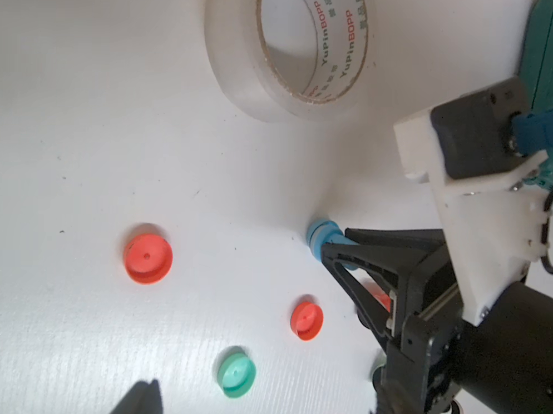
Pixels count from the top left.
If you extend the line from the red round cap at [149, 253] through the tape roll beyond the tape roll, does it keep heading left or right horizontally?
Right.
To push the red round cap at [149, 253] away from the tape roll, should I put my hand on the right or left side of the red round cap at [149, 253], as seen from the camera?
Right.
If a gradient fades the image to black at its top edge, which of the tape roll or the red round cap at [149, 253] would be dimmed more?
The tape roll.
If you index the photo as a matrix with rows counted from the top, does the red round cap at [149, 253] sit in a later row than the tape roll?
Yes.
